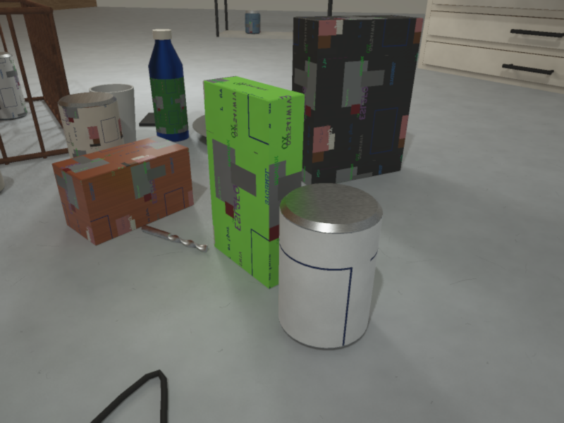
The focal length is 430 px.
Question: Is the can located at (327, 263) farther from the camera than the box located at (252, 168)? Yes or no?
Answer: no

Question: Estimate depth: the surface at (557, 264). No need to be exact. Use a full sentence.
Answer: The surface at (557, 264) appears at a camera distance of 44 centimetres.

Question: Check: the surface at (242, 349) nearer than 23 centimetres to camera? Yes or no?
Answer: no

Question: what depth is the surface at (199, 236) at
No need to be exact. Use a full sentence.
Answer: The range from the camera to the surface at (199, 236) is 48 centimetres.

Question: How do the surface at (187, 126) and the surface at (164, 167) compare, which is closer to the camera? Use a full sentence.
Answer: Between the surface at (187, 126) and the surface at (164, 167), the one that comes first in depth is the surface at (164, 167).

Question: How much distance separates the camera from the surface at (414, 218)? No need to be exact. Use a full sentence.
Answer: Looking through the camera, the surface at (414, 218) is about 52 centimetres away.

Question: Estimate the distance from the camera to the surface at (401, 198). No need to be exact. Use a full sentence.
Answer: The camera is separated from the surface at (401, 198) by 57 centimetres.

